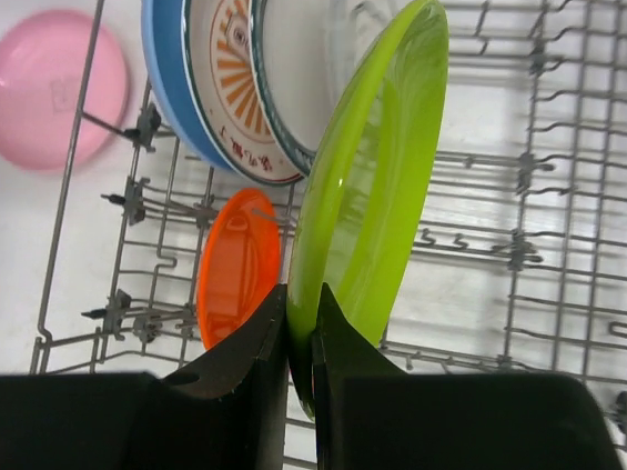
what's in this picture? a black gripper is holding a bright plate over a wire dish rack with several other plates in it, and a pink dish sits off to the left.
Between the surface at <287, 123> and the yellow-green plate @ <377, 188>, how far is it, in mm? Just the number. 138
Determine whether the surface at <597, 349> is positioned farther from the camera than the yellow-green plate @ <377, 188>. Yes.
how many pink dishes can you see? there's just one pink dish.
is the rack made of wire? yes, it's a wire rack.
